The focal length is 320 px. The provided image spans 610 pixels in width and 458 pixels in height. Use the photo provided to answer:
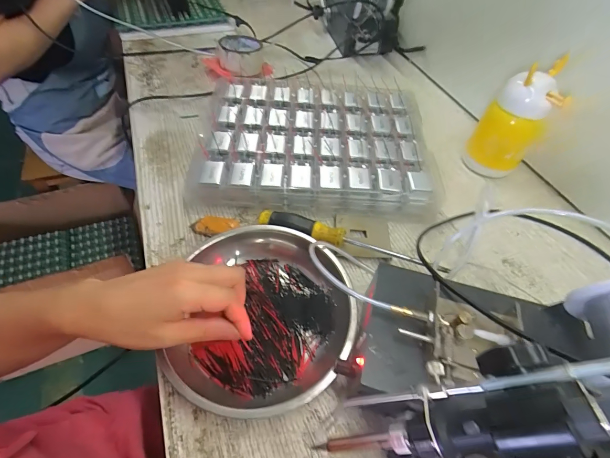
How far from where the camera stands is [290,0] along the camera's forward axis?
2.758 feet

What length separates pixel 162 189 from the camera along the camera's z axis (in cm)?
43.4

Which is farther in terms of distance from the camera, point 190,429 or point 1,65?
point 1,65

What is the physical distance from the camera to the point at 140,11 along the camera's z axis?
0.72 m

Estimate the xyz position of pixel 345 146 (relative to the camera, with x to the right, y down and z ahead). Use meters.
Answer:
(0.056, -0.114, 0.444)

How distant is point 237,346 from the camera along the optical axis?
0.31m

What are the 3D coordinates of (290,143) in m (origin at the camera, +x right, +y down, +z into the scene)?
(-0.020, -0.118, 0.442)

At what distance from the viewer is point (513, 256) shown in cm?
39.8

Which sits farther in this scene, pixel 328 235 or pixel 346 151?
pixel 346 151

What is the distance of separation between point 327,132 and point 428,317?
302mm

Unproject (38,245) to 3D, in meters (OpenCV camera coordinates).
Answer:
(-0.703, 0.042, 0.848)

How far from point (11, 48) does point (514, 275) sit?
2.827ft

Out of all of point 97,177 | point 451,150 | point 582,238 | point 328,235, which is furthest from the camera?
point 97,177

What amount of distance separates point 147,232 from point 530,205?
1.702 feet

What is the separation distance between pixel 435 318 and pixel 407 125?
1.059 ft

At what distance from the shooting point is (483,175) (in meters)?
0.48

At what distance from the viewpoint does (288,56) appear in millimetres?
657

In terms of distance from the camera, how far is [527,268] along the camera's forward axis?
0.39 m

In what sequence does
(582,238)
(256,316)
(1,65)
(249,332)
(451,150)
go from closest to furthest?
(249,332), (256,316), (582,238), (451,150), (1,65)

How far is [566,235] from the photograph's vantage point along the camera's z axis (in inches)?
16.66

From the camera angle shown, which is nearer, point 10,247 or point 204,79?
point 204,79

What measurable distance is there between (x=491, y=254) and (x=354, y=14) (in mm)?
512

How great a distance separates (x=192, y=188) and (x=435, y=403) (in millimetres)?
344
